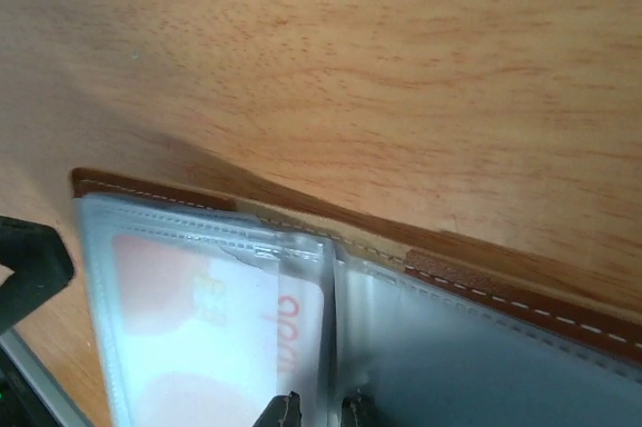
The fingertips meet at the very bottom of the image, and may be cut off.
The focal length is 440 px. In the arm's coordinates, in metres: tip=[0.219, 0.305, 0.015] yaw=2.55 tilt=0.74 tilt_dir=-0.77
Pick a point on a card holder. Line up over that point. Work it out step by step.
Card holder: at (530, 400)
Where the gripper would land: (321, 418)
Offset right in the image ~ 0.039 m
Offset up in the image ~ 0.024 m
Image right, in the arm's axes = (cos(yaw), sin(yaw)) = (cos(2.55), sin(2.55)) = (-0.830, 0.558)
Image up, in the arm's axes = (-sin(yaw), cos(yaw)) = (-0.558, -0.830)
Move = offset right * image right + offset up * image up = 0.039 * (-0.830, 0.558) + 0.024 * (-0.558, -0.830) = (-0.046, 0.002) m
Target = tip + move = (0.219, 0.305) + (-0.046, 0.002) = (0.173, 0.307) m
Length of the move = sqrt((-0.046)**2 + 0.002**2) = 0.046 m
Lined up already (within 0.02 m)? 0.046 >= 0.02, so no
